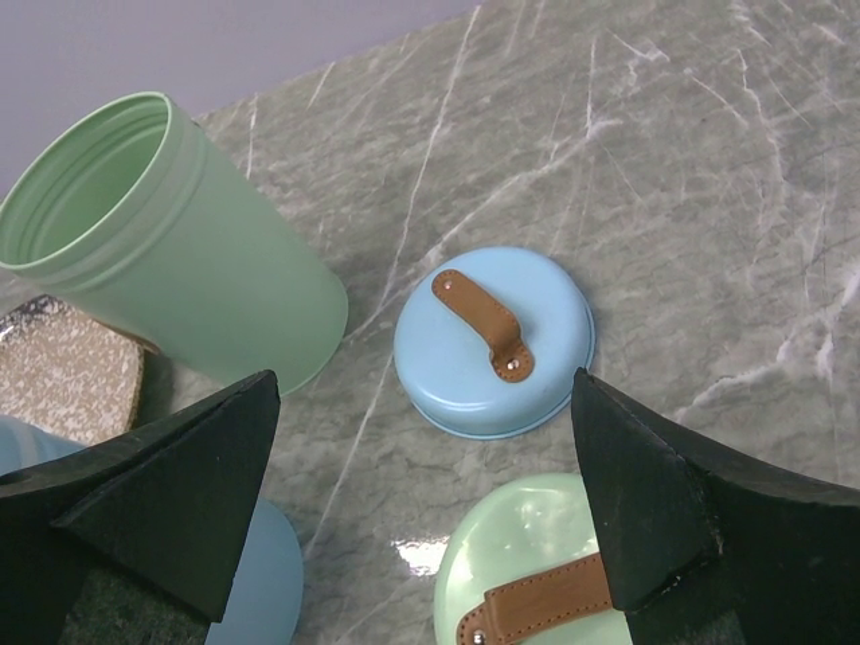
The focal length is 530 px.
The green cup is how far from the camera?
=> I'd say 0.219 m.
How far off is the green cup seen at (136, 222) from the speckled plate seen at (70, 372)?
=> My estimate is 0.273 m.
Could you tell me the width of the blue lid?
=> roughly 0.104 m
What depth would a depth sensor at the camera report for the blue lid?
=> About 0.269 m from the camera.
